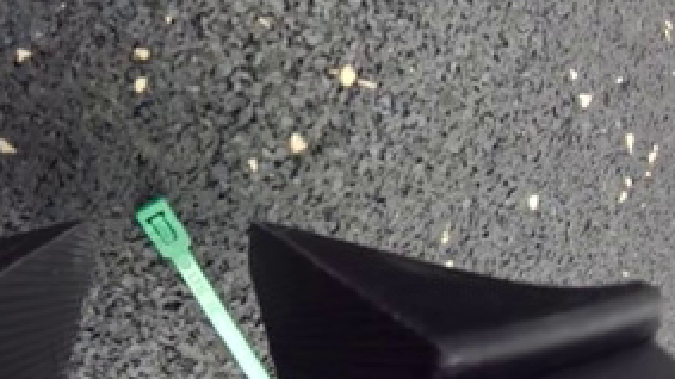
Point (199, 361) lies at roughly 13.7 cm from the camera.
The range from the camera to point (239, 137) is 13.1 cm.
The z-distance from the camera to point (129, 13) is 11.6 cm.
Given point (418, 8) and point (127, 215), the farther one from the lens is point (418, 8).
From the lens, point (282, 25) is about 13.1 cm away.
The camera's distance to point (292, 36) comes out to 13.2 cm.
